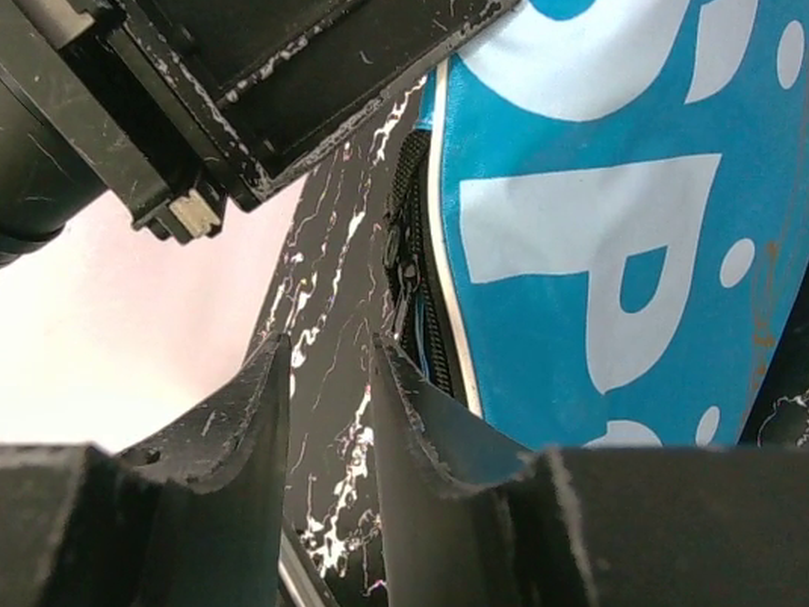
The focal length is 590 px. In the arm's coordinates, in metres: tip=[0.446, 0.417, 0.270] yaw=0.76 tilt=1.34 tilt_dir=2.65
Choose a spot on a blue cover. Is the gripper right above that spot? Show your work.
Blue cover: pixel (625, 165)
Where the gripper would land: (745, 397)
Gap right in the image ≈ 0.046 m, ignoring height (the point only appears left of the landing spot because of the viewpoint)
Gap up in the image ≈ 0.053 m
Image right, in the arm's axes = (cos(yaw), sin(yaw)) = (cos(0.76), sin(0.76)) = (0.725, 0.689)
Image up, in the arm's axes = (-sin(yaw), cos(yaw)) = (-0.689, 0.725)
Move = gap right · image right + gap up · image up = 0.046 · (0.725, 0.689) + 0.053 · (-0.689, 0.725) = (-0.003, 0.070) m
Goal = tip + move = (0.446, 0.417) + (-0.003, 0.070) = (0.443, 0.487) m
Distance to move = √((-0.003)² + 0.070²) = 0.070 m
Lined up (within 0.02 m)? 0.070 ≥ 0.02, so no
